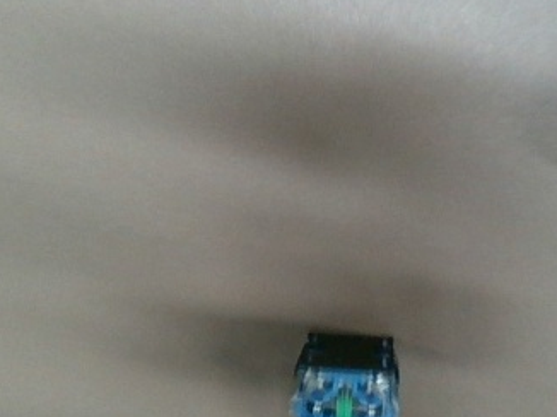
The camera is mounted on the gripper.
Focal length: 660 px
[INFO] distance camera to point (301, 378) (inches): 9
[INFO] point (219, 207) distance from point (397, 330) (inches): 3
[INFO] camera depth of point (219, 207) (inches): 9
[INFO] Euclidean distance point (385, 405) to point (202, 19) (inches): 6
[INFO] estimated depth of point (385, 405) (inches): 9
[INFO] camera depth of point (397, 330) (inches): 9
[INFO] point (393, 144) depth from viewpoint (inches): 9
